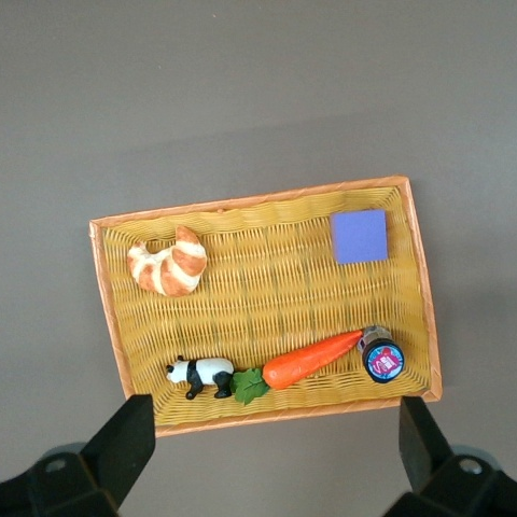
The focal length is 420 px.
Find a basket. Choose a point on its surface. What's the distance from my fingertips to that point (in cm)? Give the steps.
Where the fingertips would meet: at (276, 420), depth ≈ 16.4 cm
Basket: at (274, 293), depth ≈ 56.8 cm
Ahead = object depth - fingertip depth = 56.8 - 16.4 = 40.4 cm
Right of the fingertips ≈ -2.9 cm
Down from the fingertips ≈ -2.1 cm
Distance = sqrt(ahead^2 + right^2 + down^2) = sqrt(40.4^2 + (-2.9)^2 + (-2.1)^2) = 40.6 cm
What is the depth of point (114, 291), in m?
0.526
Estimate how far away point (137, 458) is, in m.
0.135
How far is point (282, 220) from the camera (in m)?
0.550
